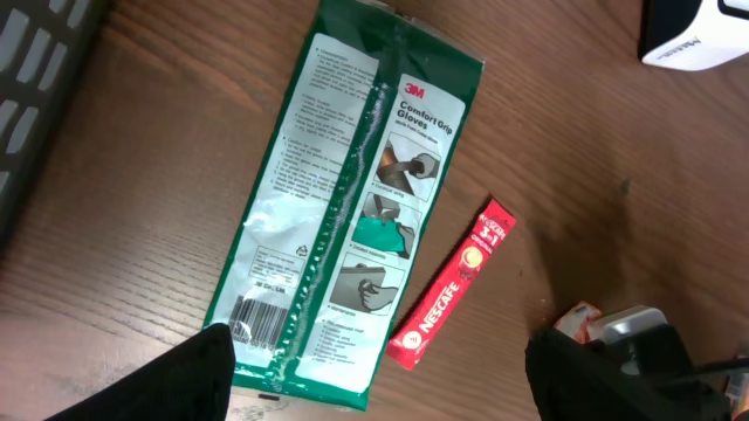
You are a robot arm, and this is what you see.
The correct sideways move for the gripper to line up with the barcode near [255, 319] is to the left.
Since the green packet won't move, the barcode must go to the right in the image to meet it.
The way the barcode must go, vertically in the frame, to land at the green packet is up.
